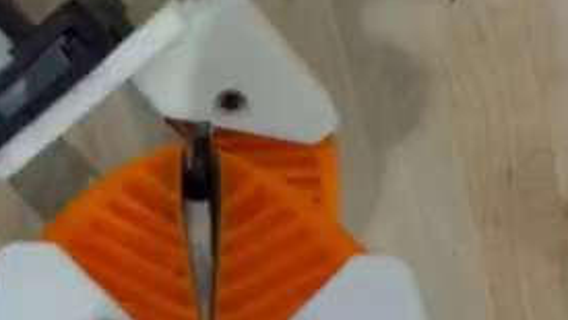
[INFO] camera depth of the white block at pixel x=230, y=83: 220 mm.
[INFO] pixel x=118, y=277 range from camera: 161 mm.
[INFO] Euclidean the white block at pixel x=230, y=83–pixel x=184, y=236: 62 mm.
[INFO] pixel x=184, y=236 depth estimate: 173 mm.
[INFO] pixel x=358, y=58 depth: 400 mm.
